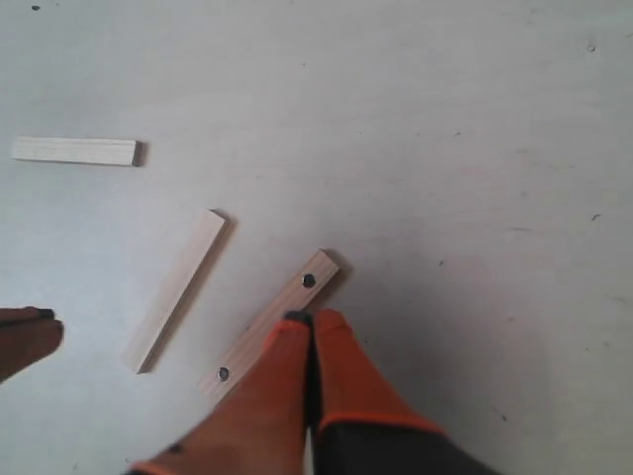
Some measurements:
What's the camera's distance to the surface at [123, 119]? Report lengths in mm. No need to be exact.

Approx. 354mm

Please report the distance between the lens and the surface at [98, 60]. Report lengths in mm. No need to be exact.

Approx. 371mm

Distance of the surface at [454, 220] from the lens? Report lengths in mm. No need to be exact.

Approx. 267mm

What's the spatial distance between the surface at [460, 205] and the surface at [123, 119]? Report lengths in mm. No need to be exact.

Approx. 243mm

Can you tell if the surface at [433, 62] is closer to the camera than the surface at [21, 157]? (yes/no)

Yes

What is the distance between the camera and the surface at [548, 384]? Report lengths in mm. No need to be exact.

Approx. 240mm

Give me the range from the camera to the surface at [460, 205]. Report lengths in mm. No need to be exact.

Approx. 267mm

